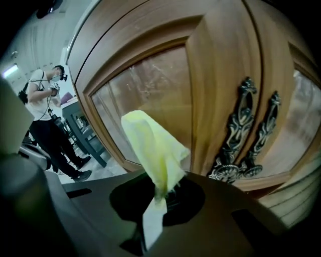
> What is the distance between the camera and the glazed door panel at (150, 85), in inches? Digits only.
2.3
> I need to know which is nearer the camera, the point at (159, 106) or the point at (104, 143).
point at (159, 106)
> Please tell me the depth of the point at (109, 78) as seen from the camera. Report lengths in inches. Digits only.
2.7
